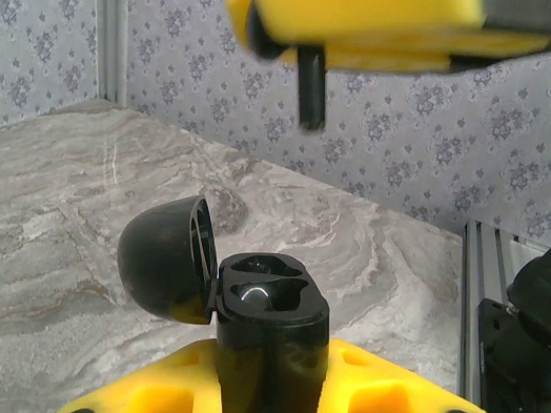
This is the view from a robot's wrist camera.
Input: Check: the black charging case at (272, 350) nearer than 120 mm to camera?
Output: Yep.
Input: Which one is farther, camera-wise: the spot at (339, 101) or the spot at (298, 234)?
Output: The spot at (339, 101).
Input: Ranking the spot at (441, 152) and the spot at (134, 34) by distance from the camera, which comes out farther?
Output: The spot at (134, 34).
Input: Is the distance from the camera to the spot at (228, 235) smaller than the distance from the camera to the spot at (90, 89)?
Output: Yep.
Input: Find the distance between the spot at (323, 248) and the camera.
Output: 544 mm.
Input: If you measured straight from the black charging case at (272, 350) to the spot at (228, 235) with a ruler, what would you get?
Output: 457 mm.
